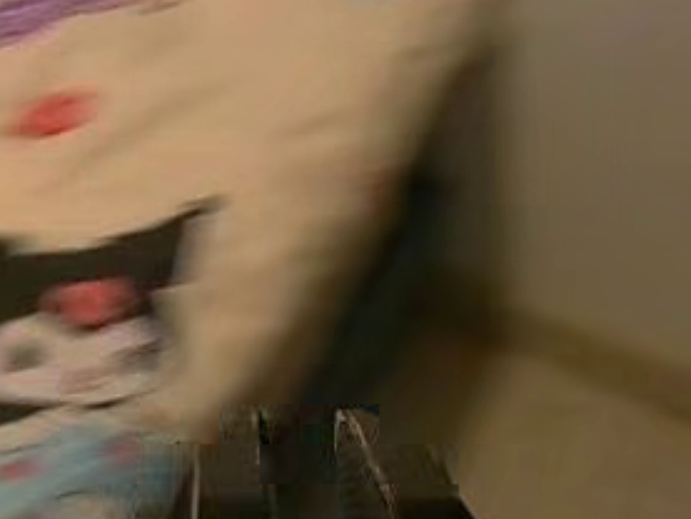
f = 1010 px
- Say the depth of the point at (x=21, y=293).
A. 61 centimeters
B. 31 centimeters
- A. 61 centimeters
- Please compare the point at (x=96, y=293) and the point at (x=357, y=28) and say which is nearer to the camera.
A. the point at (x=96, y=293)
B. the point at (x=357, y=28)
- A. the point at (x=96, y=293)
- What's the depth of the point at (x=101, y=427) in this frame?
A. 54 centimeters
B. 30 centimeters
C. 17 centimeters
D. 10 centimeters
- A. 54 centimeters
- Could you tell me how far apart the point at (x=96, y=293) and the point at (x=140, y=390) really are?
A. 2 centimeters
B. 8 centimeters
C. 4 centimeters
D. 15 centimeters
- B. 8 centimeters
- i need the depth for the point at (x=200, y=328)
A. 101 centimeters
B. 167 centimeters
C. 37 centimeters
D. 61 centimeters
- D. 61 centimeters
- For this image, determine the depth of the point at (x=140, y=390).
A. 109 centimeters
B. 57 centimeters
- B. 57 centimeters
